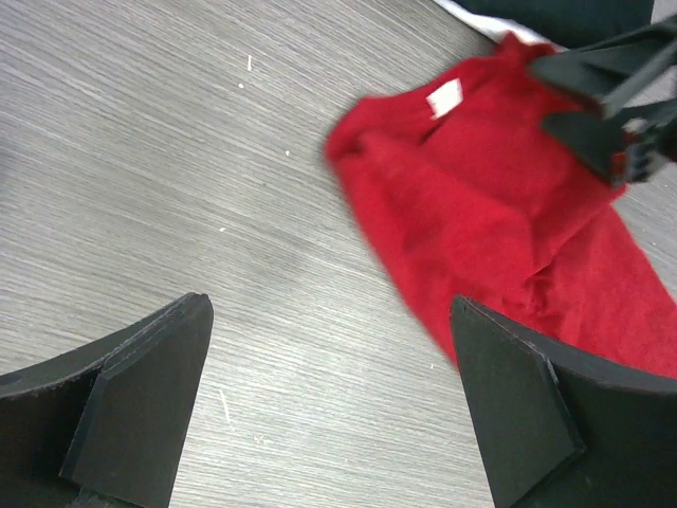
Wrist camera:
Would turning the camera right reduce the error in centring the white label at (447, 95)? yes
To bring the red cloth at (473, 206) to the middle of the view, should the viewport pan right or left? right
